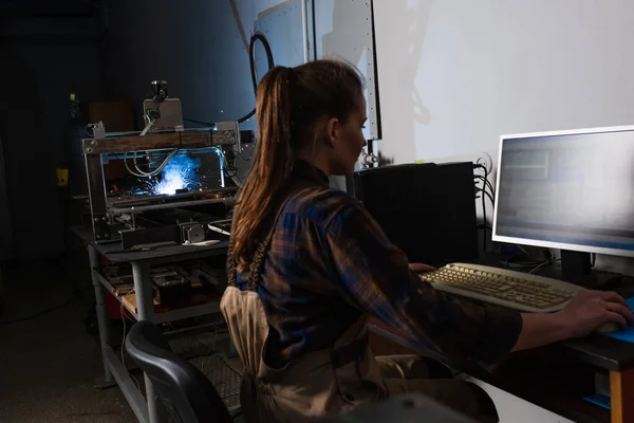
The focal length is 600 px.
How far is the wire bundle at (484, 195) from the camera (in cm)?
201.6
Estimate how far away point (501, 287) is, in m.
1.408
